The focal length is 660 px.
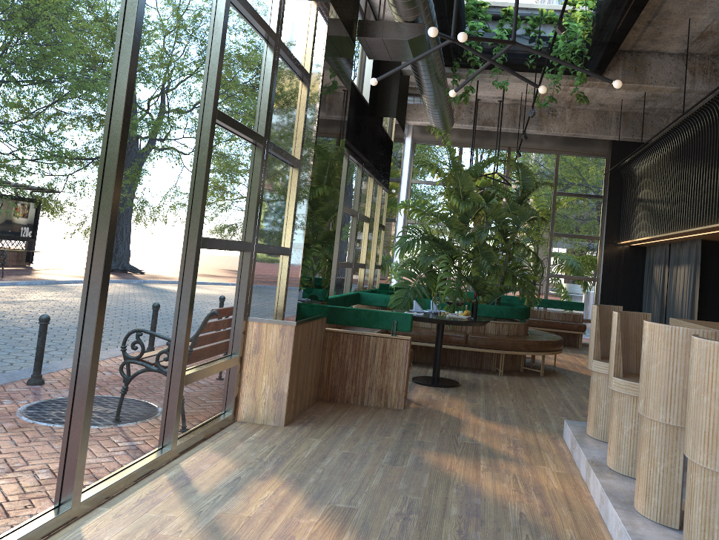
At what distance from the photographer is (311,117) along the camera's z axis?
5082 mm

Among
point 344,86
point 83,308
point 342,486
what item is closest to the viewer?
point 83,308

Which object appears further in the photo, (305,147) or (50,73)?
(305,147)

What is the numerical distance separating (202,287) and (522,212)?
18.9 feet

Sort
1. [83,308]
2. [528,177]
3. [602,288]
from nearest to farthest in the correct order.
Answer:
[83,308]
[528,177]
[602,288]

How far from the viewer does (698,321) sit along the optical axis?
16.8 feet

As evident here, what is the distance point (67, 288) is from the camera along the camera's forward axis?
3.05 m

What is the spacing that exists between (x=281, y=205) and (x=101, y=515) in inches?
98.7

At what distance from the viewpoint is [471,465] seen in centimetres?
446

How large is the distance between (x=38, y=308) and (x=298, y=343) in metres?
2.53

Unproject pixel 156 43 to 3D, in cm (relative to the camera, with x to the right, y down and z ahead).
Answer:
(-106, -119, 350)

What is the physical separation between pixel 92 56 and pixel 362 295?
20.4 feet

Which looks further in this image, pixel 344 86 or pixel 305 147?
pixel 344 86

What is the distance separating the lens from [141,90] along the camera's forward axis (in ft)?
11.2

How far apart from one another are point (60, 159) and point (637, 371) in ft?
11.8

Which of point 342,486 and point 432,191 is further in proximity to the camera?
point 432,191

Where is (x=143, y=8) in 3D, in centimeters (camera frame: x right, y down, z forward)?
(-105, -127, 322)

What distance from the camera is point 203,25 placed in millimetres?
3990

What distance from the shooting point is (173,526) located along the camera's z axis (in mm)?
3241

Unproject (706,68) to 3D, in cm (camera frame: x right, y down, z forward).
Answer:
(464, -268, 822)

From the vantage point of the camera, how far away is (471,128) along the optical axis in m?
12.4

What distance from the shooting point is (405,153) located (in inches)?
511

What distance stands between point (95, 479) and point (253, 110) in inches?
106
